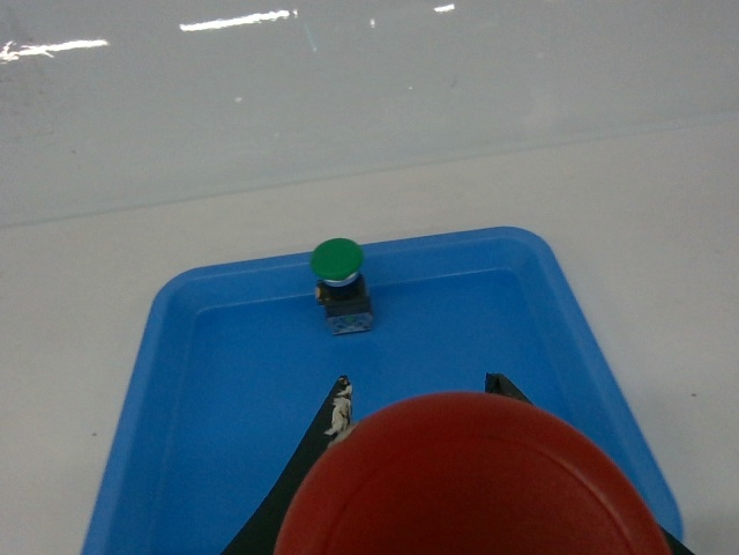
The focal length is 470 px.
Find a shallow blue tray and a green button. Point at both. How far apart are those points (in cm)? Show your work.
Shallow blue tray: pixel (209, 464), depth ≈ 31.9 cm
Green button: pixel (337, 260), depth ≈ 32.8 cm
Gap in the image plane ≈ 16.5 cm
Depth gap = 32.8 - 31.9 = 0.9 cm
Distance = √(gap in the image plane² + depth gap²) = √(16.5² + 0.9²) = 16.5 cm
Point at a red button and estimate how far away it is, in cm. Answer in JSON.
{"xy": [473, 487], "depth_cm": 6.3}
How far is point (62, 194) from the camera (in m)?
0.533
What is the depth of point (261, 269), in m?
0.395
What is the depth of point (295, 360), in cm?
36.7
